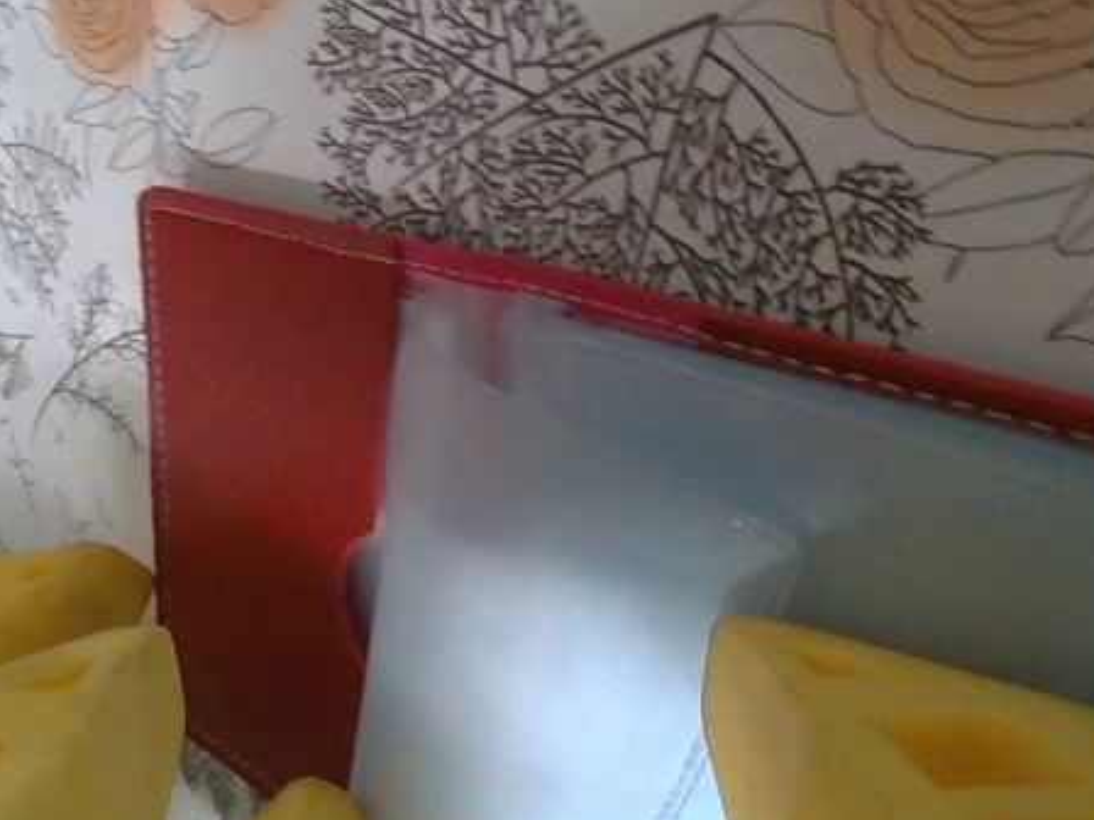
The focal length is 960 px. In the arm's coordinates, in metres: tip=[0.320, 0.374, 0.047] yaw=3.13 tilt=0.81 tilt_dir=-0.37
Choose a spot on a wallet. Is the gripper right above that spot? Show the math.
Wallet: at (943, 511)
Going straight down, the gripper lands at: (587, 581)
Gap right in the picture ~ 0.036 m
Gap up in the picture ~ 0.017 m
Picture right, in the arm's axes = (cos(yaw), sin(yaw)) = (cos(3.13), sin(3.13)) = (-1.000, 0.012)
Picture up, in the arm's axes = (-sin(yaw), cos(yaw)) = (-0.012, -1.000)
Move = gap right * picture right + gap up * picture up = 0.036 * (-1.000, 0.012) + 0.017 * (-0.012, -1.000) = (-0.036, -0.017) m
Target = tip + move = (0.320, 0.374) + (-0.036, -0.017) = (0.284, 0.357) m
Distance to move = sqrt((-0.036)**2 + (-0.017)**2) = 0.040 m
Lined up (within 0.02 m)? 0.040 >= 0.02, so no
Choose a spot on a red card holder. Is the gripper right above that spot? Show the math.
Red card holder: at (274, 303)
Going straight down, the gripper lands at: (587, 581)
Gap right in the picture ~ -0.054 m
Gap up in the picture ~ 0.027 m
Picture right, in the arm's axes = (cos(yaw), sin(yaw)) = (cos(3.13), sin(3.13)) = (-1.000, 0.012)
Picture up, in the arm's axes = (-sin(yaw), cos(yaw)) = (-0.012, -1.000)
Move = gap right * picture right + gap up * picture up = -0.054 * (-1.000, 0.012) + 0.027 * (-0.012, -1.000) = (0.054, -0.028) m
Target = tip + move = (0.320, 0.374) + (0.054, -0.028) = (0.374, 0.346) m
Distance to move = sqrt(0.054**2 + (-0.028)**2) = 0.061 m
Lined up (within 0.02 m)? 0.061 >= 0.02, so no
